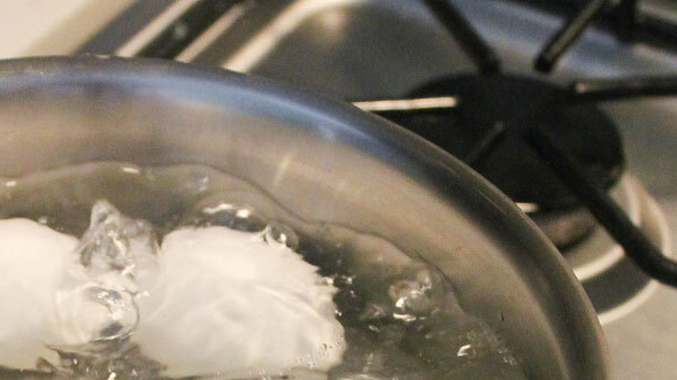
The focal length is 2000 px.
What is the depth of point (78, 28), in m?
0.617
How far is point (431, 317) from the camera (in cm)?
48.5
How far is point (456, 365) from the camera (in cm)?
47.6
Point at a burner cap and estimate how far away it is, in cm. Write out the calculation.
Pixel: (518, 156)
Endpoints: (420, 87), (607, 190)
Size in the image = √((607 - 420)² + (190 - 87)²) = 213 px
Physical size ≈ 6.4 cm
Depth = focal length · physical size / size in the image = 2000 · 6.4 / 213 = 60.1 cm
